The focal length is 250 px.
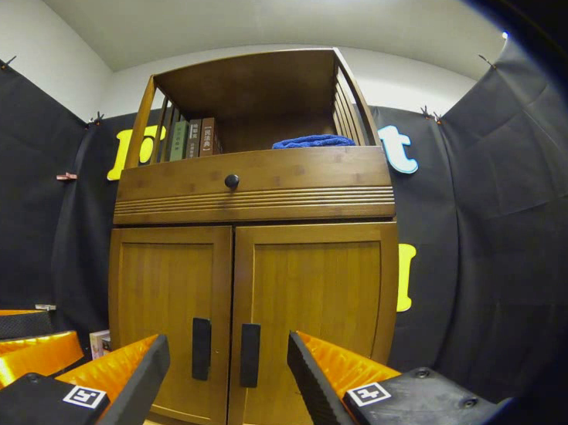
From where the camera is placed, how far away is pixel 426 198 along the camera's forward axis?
100.7 centimetres

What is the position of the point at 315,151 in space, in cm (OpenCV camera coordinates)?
(6.3, -12.9, 45.3)

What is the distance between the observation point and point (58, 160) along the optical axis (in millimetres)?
802

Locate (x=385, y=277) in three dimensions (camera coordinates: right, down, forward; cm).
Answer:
(17.2, 11.5, 37.4)

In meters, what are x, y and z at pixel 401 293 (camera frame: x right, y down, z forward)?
(0.521, 0.372, 0.930)

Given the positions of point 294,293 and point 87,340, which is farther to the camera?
point 87,340

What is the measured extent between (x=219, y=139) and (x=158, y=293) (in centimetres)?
65.7

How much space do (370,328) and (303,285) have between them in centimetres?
14.7

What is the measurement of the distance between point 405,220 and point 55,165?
1.625m

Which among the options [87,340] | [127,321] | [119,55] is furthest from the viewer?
[119,55]

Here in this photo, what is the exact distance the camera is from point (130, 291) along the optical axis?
39.9cm

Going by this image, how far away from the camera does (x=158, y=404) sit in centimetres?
33.5

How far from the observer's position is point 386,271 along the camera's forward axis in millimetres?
377

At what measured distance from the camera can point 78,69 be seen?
112.9 cm

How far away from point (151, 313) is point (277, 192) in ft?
1.165

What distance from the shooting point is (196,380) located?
35.1 cm

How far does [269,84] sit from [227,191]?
0.558 meters

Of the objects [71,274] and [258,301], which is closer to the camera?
[258,301]

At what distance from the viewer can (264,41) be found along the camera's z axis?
1.660 metres

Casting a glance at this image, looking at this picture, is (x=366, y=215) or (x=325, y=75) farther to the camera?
(x=325, y=75)

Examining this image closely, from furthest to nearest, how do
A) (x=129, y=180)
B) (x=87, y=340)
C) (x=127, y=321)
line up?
(x=87, y=340) > (x=129, y=180) > (x=127, y=321)

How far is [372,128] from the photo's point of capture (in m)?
0.470

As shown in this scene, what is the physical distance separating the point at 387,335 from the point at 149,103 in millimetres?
875
